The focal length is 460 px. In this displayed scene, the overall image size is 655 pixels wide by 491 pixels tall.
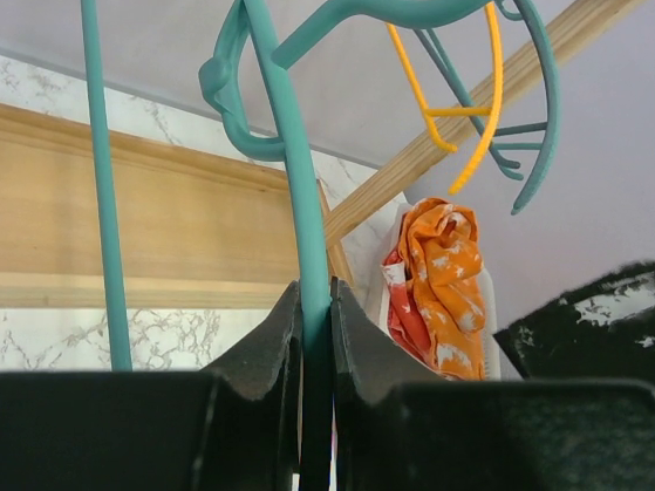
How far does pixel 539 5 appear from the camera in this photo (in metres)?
0.85

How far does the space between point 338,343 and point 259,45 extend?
0.10m

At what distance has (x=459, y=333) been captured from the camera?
2.296 feet

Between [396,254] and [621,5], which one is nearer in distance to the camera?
[621,5]

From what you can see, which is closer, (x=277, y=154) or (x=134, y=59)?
(x=277, y=154)

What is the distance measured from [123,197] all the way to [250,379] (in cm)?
60.6

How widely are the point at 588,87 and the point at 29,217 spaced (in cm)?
96.5

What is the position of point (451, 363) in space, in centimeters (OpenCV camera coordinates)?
(17.5, 16.7, 65.2)

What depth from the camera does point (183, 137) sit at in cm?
75.8

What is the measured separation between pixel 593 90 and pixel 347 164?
510mm

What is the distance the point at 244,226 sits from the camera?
0.73 metres

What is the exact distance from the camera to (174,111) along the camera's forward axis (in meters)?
0.78

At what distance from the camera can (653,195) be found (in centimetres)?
78.7

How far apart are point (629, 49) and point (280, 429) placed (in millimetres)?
1020

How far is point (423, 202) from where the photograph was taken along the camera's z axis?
31.97 inches

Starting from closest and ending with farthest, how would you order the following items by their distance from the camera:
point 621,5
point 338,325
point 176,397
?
point 176,397, point 338,325, point 621,5

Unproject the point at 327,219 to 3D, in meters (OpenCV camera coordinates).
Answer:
(0.000, -0.044, 0.772)

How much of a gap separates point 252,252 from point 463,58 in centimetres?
59.2

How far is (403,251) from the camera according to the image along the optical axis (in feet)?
2.44

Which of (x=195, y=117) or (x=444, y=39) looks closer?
(x=195, y=117)

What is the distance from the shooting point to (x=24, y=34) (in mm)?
635

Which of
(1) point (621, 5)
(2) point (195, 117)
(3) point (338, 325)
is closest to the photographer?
(3) point (338, 325)

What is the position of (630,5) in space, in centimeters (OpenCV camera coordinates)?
(31.0, -24.5, 45.9)
